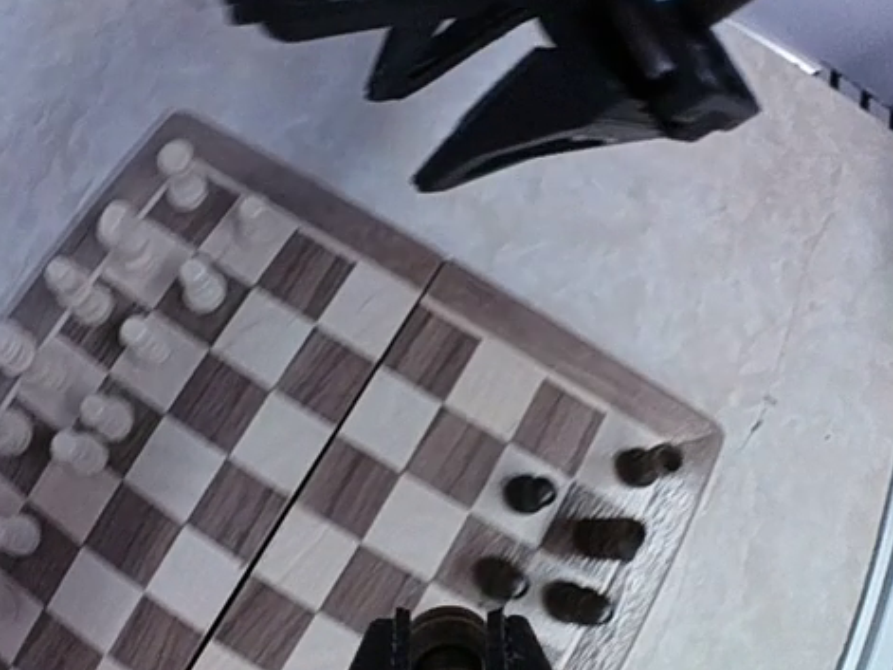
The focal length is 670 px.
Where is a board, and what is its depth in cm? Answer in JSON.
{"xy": [304, 486], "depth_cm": 23.8}
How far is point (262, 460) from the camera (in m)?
0.24
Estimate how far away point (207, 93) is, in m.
0.32
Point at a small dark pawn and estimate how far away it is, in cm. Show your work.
Pixel: (501, 581)
Edges: (474, 578), (526, 578)
Span in pixels = 526 - 474 = 52 px
Actual span ≈ 1.9 cm
Distance from the camera = focal length * actual span / span in pixels = 670 * 1.9 / 52 = 24.5 cm
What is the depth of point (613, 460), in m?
0.26
